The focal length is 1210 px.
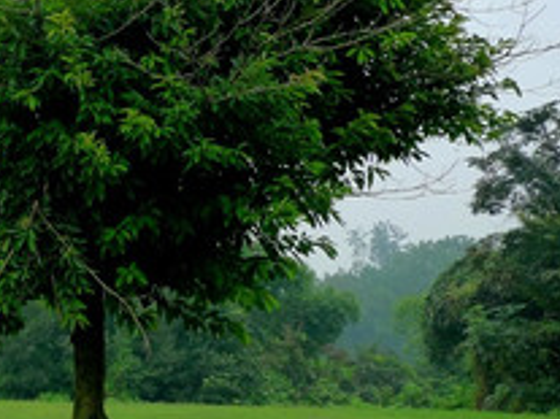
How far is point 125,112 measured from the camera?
9.68m

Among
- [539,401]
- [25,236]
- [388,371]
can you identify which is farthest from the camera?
[388,371]

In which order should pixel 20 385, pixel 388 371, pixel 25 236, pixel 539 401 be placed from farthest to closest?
pixel 388 371
pixel 20 385
pixel 539 401
pixel 25 236

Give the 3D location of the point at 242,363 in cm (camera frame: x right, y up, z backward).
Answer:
(-137, -548, -4331)

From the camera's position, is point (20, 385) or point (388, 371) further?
point (388, 371)

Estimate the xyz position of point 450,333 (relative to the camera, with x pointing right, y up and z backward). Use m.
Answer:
(4.94, -3.71, -37.45)

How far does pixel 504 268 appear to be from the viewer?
1344 inches

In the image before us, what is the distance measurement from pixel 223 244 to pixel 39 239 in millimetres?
2148

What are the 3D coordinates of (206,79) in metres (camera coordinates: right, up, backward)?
(-0.63, 1.11, -10.36)

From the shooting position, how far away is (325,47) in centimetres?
1126

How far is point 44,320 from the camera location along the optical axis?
43312mm

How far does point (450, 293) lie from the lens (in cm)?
3600

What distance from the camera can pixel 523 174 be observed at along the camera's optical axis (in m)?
33.4

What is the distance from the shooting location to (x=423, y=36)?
12.1 metres

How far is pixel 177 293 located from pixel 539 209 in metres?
22.7

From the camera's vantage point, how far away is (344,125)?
12167mm

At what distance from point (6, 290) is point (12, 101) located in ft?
5.51

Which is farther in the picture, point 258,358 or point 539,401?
point 258,358

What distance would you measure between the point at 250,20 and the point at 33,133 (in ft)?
7.74

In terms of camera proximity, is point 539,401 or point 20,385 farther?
point 20,385

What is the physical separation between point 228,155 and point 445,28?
3.16m

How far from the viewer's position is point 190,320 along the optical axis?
12.3 m

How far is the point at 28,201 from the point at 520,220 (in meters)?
25.4
